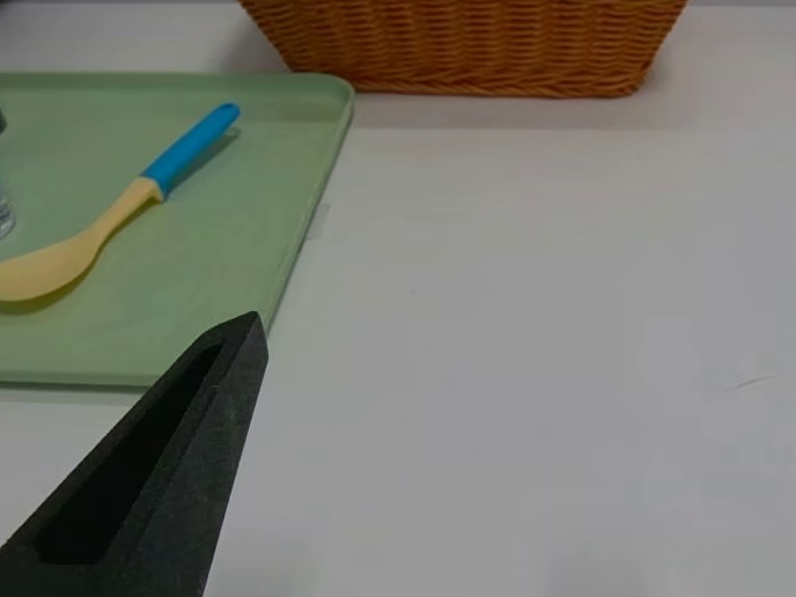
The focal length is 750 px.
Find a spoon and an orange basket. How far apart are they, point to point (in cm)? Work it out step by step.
Spoon: pixel (23, 278), depth ≈ 33.6 cm
Orange basket: pixel (419, 20), depth ≈ 42.6 cm
Offset across the image ≈ 23.2 cm
Depth offset = 42.6 - 33.6 = 9.0 cm
Total distance = sqrt(offset across the image^2 + depth offset^2) = sqrt(23.2^2 + 9.0^2) = 24.9 cm
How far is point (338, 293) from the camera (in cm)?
33.9
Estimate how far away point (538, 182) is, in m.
0.40
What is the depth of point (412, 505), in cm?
25.8
